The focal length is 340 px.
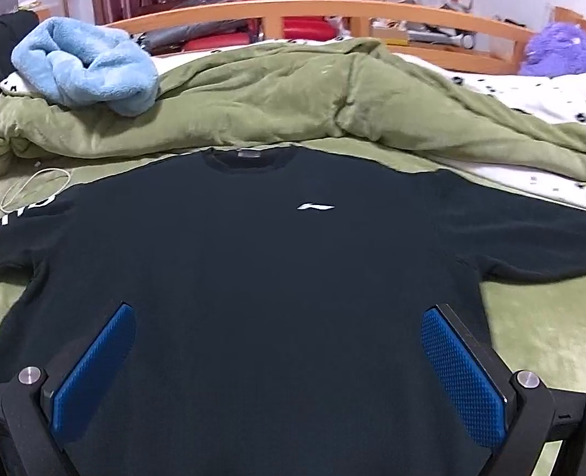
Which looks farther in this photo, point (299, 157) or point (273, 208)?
point (299, 157)

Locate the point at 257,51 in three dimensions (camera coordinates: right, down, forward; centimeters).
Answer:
(-7.9, -42.8, 68.8)

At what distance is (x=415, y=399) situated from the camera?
0.266 metres

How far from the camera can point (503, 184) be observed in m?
0.530

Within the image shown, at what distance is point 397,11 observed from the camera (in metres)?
0.844

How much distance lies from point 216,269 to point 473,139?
491 mm

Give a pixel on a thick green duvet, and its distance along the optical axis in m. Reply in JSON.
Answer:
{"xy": [272, 100], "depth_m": 0.641}

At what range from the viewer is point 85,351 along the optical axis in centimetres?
7.8

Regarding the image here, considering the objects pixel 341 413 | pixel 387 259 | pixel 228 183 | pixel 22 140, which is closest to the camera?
pixel 341 413

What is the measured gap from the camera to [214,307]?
1.169ft

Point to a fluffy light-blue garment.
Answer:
(87, 67)

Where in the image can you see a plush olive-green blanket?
(561, 324)

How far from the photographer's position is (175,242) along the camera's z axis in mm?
429

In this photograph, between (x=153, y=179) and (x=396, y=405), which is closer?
(x=396, y=405)

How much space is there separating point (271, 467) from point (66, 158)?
2.517 feet

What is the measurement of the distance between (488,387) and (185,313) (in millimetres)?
328

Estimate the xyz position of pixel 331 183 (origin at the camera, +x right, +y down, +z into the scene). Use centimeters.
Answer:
(6.1, -8.5, 52.4)

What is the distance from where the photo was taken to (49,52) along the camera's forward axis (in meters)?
0.575

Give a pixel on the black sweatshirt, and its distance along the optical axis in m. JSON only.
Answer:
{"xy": [250, 275], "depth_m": 0.391}

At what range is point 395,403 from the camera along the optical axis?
267 mm

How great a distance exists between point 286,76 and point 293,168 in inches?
9.84
